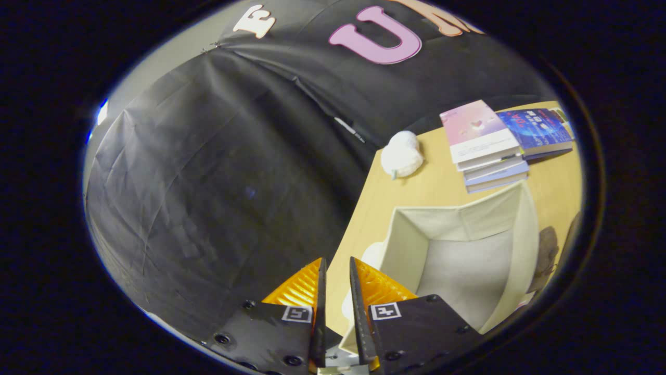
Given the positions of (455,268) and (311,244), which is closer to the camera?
(455,268)

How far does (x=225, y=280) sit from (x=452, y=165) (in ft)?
2.783

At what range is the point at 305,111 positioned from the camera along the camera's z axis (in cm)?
69.1

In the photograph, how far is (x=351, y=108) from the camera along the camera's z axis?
72.2cm

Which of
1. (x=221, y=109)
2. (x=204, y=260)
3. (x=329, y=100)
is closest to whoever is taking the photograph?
(x=204, y=260)

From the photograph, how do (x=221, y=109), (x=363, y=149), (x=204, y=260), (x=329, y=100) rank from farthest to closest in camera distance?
(x=363, y=149) → (x=329, y=100) → (x=221, y=109) → (x=204, y=260)

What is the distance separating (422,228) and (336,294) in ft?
1.188

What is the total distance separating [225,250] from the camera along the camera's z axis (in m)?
0.468

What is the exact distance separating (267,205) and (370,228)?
14.65 inches

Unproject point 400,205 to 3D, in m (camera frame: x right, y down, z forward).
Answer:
(0.189, 0.038, 0.486)

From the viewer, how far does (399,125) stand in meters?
0.711

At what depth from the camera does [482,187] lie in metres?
0.274

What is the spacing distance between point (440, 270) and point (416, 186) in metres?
0.294

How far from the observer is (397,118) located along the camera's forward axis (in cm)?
67.9

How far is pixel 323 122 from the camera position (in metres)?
0.738

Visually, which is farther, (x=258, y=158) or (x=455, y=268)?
(x=258, y=158)

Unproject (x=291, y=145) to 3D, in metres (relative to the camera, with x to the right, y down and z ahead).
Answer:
(-0.187, -0.228, 0.652)

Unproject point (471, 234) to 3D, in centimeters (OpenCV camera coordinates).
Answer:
(21.9, 7.4, 20.8)

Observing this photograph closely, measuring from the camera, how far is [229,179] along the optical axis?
0.515 m

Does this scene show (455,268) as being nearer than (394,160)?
Yes

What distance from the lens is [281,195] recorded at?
61.3cm

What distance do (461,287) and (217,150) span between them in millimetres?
812

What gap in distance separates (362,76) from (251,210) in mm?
756
